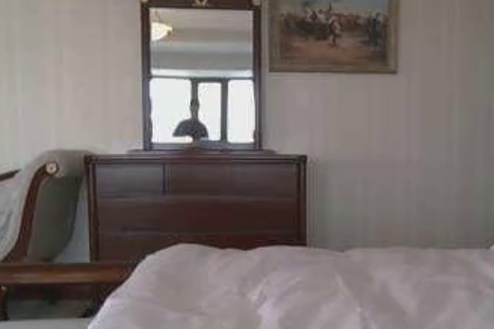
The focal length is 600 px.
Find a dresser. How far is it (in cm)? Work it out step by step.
Location: (153, 201)
Opposite edges: (89, 209), (303, 197)
Apparent span = sqrt((303 - 89)^2 + (209 - 197)^2) = 214 px
Physical span ≈ 113.4 cm
Distance from the camera = focal length * physical span / apparent span = 600 * 113.4 / 214 = 317.9 cm
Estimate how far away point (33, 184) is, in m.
2.818
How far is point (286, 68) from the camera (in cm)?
367.5
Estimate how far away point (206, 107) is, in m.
3.613
